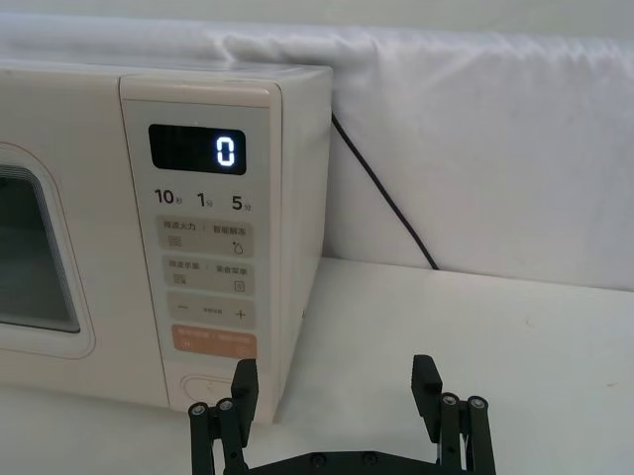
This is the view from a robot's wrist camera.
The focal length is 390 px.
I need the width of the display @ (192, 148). 0.9 inches
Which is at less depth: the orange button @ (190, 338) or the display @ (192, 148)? the display
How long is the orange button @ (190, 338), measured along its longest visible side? 2.3 inches
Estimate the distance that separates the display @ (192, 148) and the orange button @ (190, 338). 5.2 inches
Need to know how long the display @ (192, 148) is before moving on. 2.1 inches
